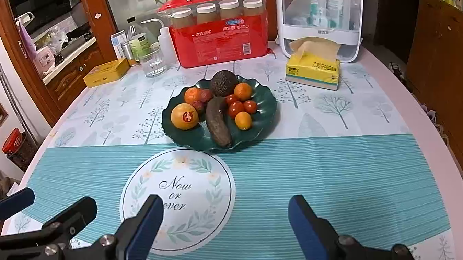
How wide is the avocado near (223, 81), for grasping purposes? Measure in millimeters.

roughly 60 mm

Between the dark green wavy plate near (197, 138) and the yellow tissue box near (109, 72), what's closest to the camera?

the dark green wavy plate

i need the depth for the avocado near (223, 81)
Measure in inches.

roughly 17.7 in

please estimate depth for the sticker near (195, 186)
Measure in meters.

roughly 0.337 m

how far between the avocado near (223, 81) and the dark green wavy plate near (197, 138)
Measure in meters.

roughly 0.145 m

